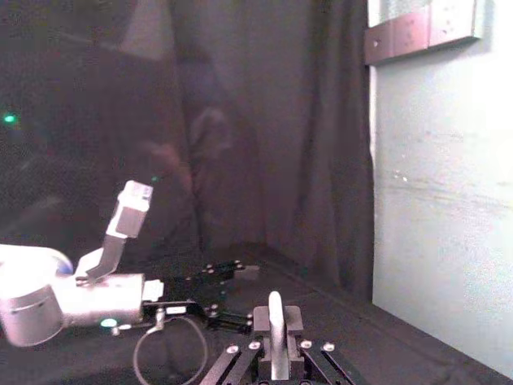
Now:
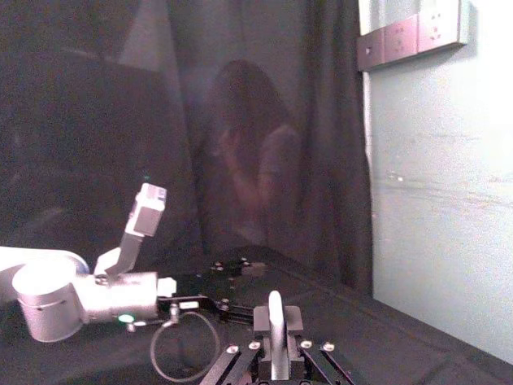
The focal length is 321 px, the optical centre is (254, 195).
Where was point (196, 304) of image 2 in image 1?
[184, 310]
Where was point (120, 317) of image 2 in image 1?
[102, 322]
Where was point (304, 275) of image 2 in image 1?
[302, 277]
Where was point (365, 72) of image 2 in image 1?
[372, 66]
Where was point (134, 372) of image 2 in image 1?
[119, 377]
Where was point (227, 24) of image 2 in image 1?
[228, 13]
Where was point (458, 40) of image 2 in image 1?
[472, 34]
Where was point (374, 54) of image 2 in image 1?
[382, 47]
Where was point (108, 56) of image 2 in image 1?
[106, 42]
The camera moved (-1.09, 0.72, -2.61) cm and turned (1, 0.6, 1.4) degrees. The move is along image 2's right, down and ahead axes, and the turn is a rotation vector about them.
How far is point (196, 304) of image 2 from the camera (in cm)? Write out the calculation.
Same point in image 1: (184, 310)
Lens distortion: small
Without the rotation = (184, 310) rotated by (-1, -0.6, -1.4) degrees = (183, 318)
Parallax in y = 318 - 304 = 14 px
Pixels from centre = 318 - 195 = 123 px
Depth = (focal length · move down - pixels from centre · move ahead) / parallax = (321 · 0.72 - 123 · (-2.61)) / 14 = (231.12 - (-321.03)) / 14 = 552.15 / 14 = 39.4 cm
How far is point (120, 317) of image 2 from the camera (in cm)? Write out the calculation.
Same point in image 1: (102, 322)
Lens distortion: small
Without the rotation = (102, 322) rotated by (-1, -0.6, -1.4) degrees = (100, 333)
Parallax in x = 100 - 120 = -20 px
Pixels from centre = 100 - 254 = -154 px
Depth = (focal length · move right - pixels from centre · move ahead) / parallax = (321 · (-1.09) - (-154) · (-2.61)) / (-20) = (-349.89 - 401.94) / (-20) = -751.83 / (-20) = 37.6 cm
